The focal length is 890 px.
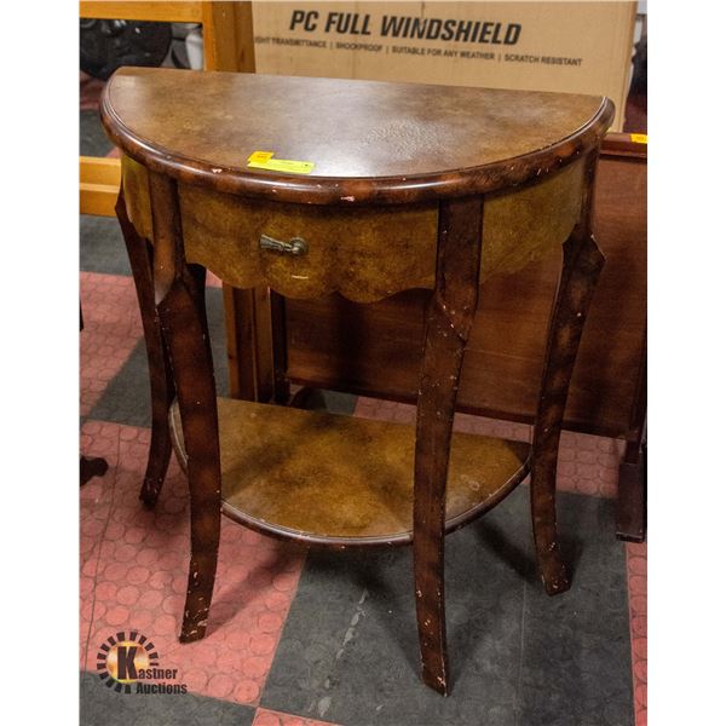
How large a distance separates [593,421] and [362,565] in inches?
23.4

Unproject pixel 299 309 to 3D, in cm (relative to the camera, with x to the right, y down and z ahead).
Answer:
(-14, -12, 197)

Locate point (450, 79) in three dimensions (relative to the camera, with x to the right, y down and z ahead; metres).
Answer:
(0.22, -0.72, 2.25)

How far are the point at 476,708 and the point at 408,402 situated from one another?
73 centimetres

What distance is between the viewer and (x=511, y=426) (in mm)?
2125

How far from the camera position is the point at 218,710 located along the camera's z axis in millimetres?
1489

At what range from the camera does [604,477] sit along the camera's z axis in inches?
78.1

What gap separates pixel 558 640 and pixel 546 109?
37.0 inches

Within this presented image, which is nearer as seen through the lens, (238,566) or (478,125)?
(478,125)

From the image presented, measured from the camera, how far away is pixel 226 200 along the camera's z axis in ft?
3.68

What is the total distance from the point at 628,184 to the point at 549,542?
2.24ft

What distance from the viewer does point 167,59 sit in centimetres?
409

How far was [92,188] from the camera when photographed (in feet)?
8.32

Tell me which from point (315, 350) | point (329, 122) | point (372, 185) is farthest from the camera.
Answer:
point (315, 350)

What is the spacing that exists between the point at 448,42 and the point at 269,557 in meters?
1.31

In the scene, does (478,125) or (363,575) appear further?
(363,575)

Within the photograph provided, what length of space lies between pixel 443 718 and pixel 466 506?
35cm

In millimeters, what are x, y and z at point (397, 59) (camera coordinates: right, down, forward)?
(87, -765, 2242)

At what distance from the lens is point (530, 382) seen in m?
1.92

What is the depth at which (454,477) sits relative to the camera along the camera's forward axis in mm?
1571

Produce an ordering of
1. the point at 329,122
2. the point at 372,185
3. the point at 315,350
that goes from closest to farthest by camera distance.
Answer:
the point at 372,185 < the point at 329,122 < the point at 315,350

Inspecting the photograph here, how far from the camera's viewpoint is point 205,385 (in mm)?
1334

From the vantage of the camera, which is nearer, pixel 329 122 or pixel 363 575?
pixel 329 122
